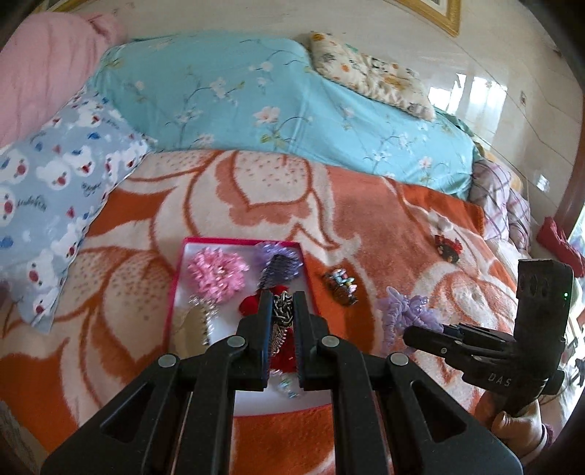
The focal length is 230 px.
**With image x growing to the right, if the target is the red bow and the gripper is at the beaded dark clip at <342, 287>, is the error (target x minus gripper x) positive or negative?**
negative

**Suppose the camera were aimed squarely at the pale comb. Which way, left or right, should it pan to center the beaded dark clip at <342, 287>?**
right

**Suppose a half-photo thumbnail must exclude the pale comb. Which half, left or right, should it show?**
right

